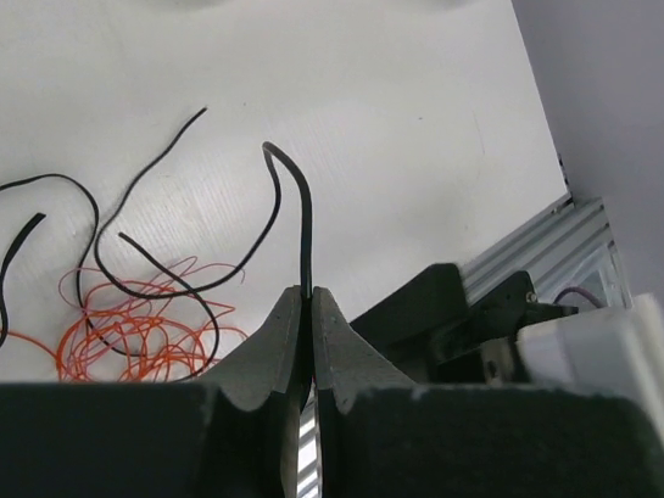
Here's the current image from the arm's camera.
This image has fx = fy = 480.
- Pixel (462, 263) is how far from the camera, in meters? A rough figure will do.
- Estimated at 0.58m.
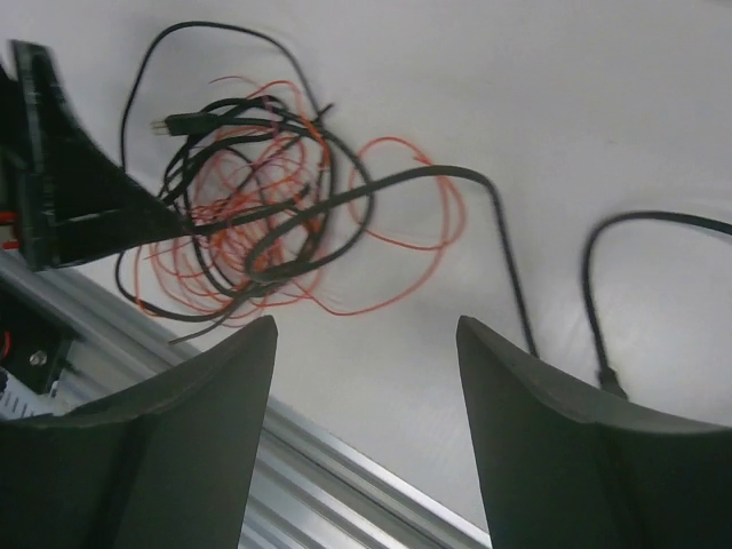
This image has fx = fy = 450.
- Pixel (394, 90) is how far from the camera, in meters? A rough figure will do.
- Estimated at 0.31m.
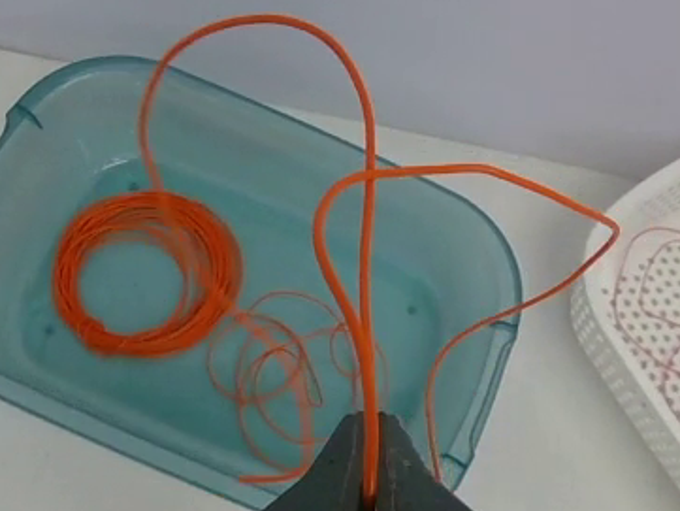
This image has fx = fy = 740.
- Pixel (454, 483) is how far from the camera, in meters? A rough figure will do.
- Estimated at 0.45m.
